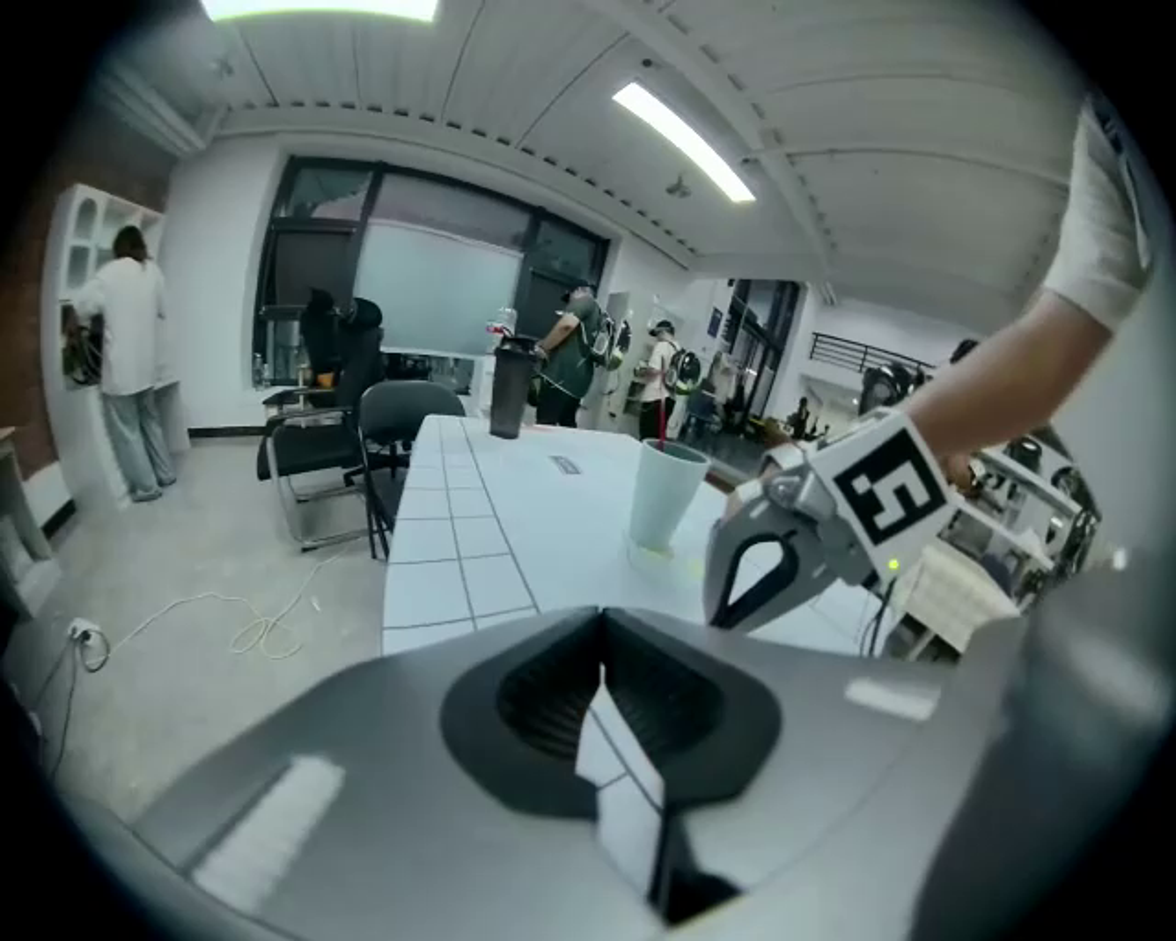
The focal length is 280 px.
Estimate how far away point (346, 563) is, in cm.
103.2
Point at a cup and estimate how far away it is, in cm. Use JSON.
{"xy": [667, 495], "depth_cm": 31.4}
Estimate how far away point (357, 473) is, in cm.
163.0
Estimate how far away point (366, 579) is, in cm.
101.1
